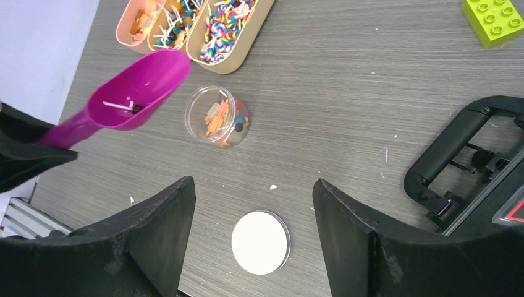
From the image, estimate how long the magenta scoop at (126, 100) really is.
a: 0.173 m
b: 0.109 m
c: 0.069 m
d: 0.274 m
a
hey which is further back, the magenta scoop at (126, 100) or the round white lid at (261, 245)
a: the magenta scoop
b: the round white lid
b
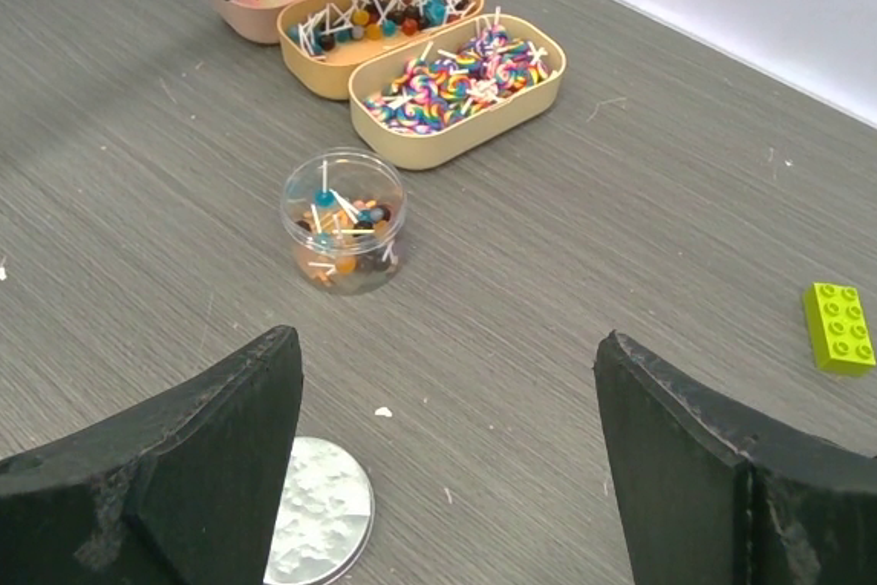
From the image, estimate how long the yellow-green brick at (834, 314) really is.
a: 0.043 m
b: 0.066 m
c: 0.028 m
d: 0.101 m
b
